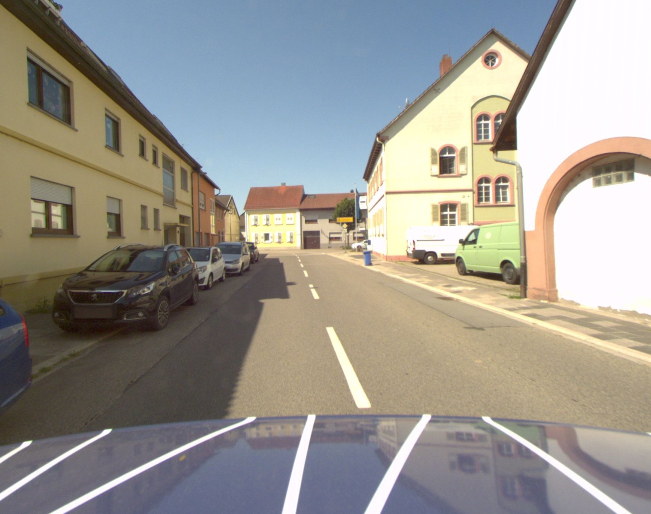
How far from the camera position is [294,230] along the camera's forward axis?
2308 inches

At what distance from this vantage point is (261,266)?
23.8 m

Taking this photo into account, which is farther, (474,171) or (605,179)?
(474,171)

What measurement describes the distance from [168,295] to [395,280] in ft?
32.2

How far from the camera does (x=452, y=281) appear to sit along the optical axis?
12930 millimetres

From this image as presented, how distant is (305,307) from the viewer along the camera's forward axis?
847 cm

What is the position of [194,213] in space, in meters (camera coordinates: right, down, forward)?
(-8.91, -2.97, 22.61)

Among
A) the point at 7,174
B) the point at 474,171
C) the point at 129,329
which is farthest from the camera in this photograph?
the point at 474,171

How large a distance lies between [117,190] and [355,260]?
17.1m

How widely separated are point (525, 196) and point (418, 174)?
14380mm

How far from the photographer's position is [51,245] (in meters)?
8.30

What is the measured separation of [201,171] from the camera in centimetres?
2263

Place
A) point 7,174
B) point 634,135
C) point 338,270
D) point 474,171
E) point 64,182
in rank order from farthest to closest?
point 474,171
point 338,270
point 64,182
point 7,174
point 634,135

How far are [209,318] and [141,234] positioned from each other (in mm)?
8112

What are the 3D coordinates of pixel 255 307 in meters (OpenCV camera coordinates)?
(-1.81, 1.29, 8.77)

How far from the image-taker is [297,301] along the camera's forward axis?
9.42 metres

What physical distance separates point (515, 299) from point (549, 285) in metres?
1.12

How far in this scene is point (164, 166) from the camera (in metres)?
17.4

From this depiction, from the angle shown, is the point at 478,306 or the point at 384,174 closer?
the point at 478,306

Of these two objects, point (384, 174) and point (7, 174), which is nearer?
point (7, 174)

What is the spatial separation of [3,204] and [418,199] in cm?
2013

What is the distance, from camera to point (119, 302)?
211 inches

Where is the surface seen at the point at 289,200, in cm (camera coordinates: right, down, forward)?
(-648, -1006, 5969)
